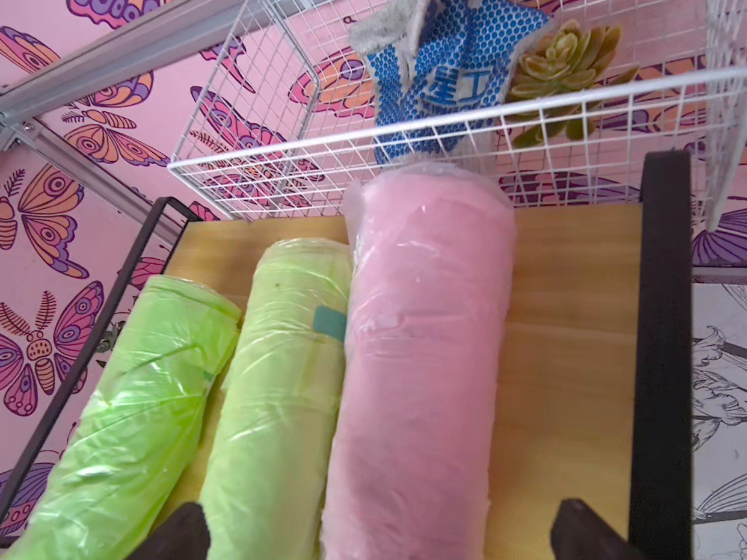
1. Pushing the green roll at (274, 427) in a straight line until it touches the pink roll at (416, 391): which way does the green roll at (274, 427) travel in the camera's view, left or right?
[A] left
[B] right
[B] right
2. If paper is unrolled rightward across the image from beyond both, which of the pink roll at (416, 391) or the green roll at (274, 427) vanishes under it first?
[A] the pink roll
[B] the green roll
[B] the green roll
